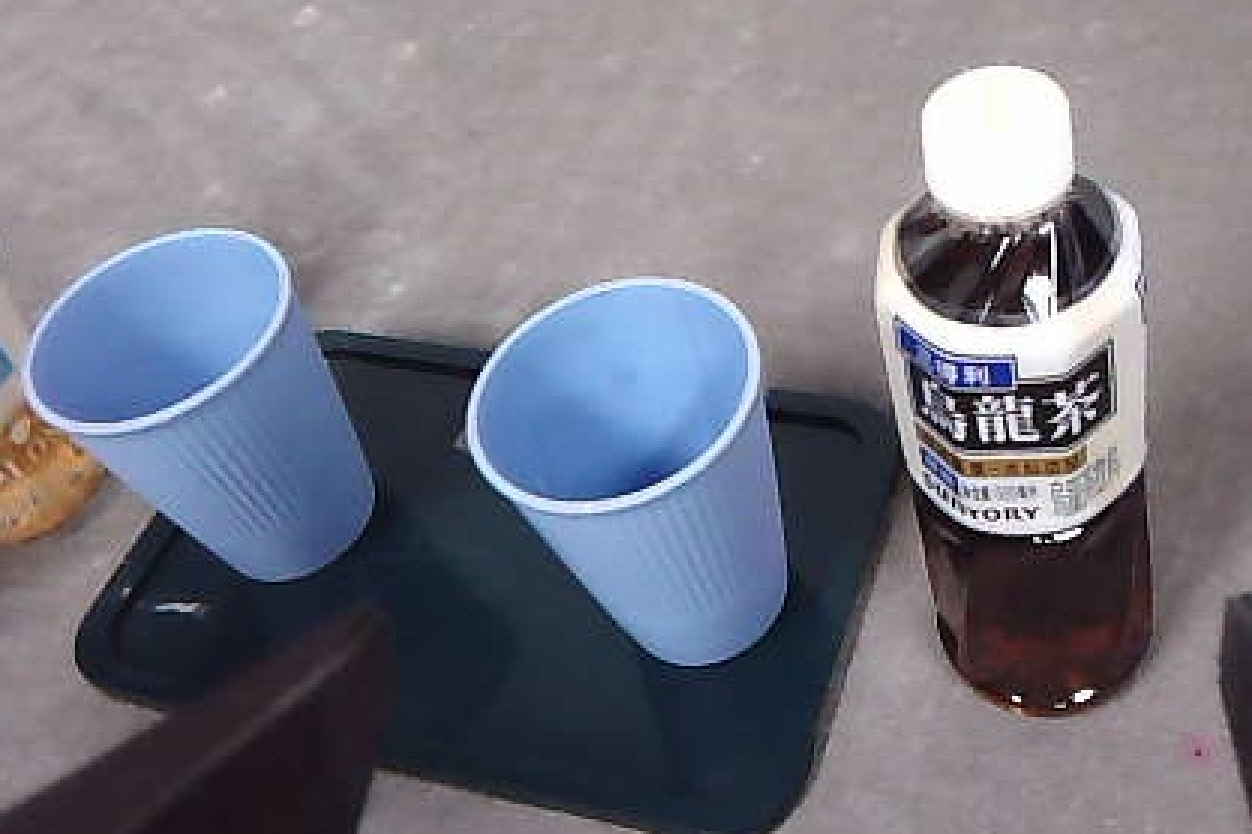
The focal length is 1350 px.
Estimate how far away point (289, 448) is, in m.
0.434
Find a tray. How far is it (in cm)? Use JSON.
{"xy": [529, 700], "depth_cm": 42.8}
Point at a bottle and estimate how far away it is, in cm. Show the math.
Location: (1010, 292)
Edge pixels: (891, 394), (1141, 388)
Size in pixels = √((1141 − 891)² + (394 − 388)²) = 250 px
Physical size ≈ 5.6 cm
Depth = focal length × physical size ÷ size in pixels = 1350 × 5.6 ÷ 250 = 30.2 cm
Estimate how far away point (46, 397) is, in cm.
40.7
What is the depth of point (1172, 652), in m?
0.409
